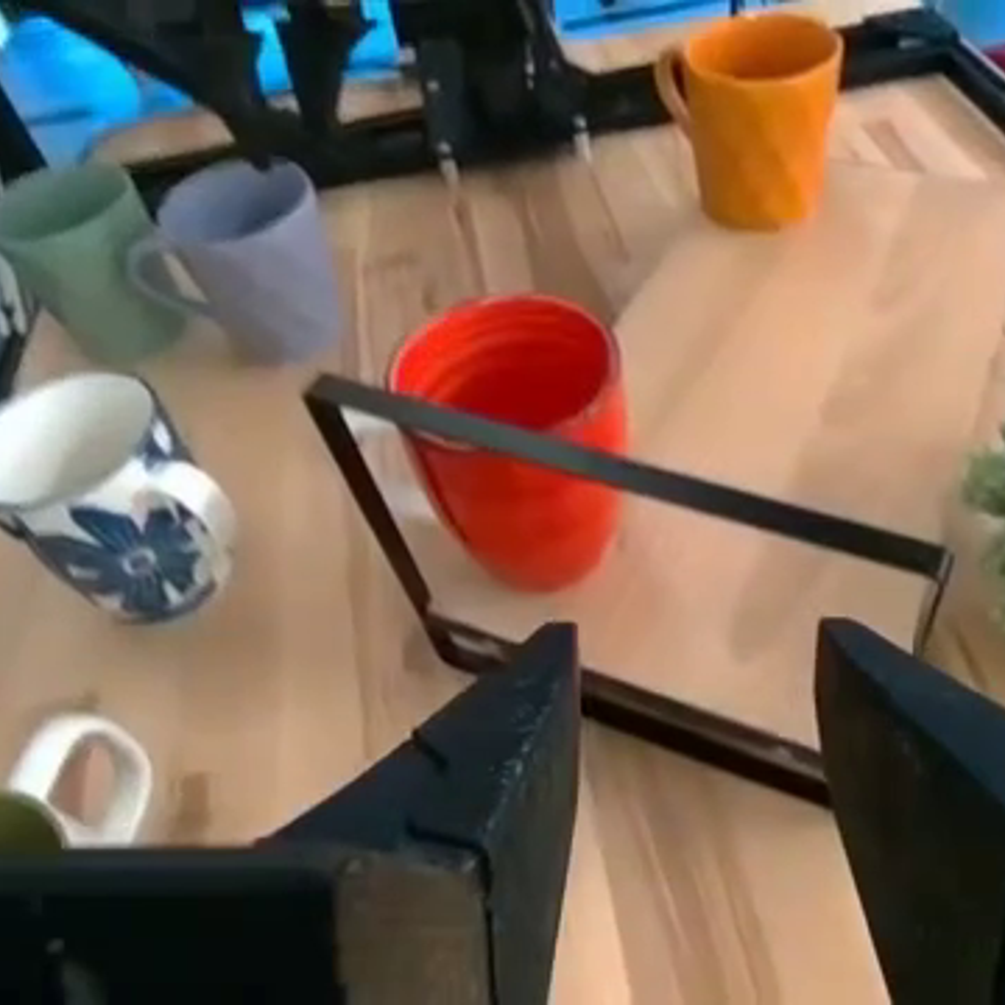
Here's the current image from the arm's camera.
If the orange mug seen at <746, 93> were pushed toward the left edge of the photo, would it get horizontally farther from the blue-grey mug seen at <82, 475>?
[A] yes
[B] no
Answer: B
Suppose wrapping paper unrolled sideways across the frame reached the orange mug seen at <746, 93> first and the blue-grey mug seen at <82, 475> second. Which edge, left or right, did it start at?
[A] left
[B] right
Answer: B
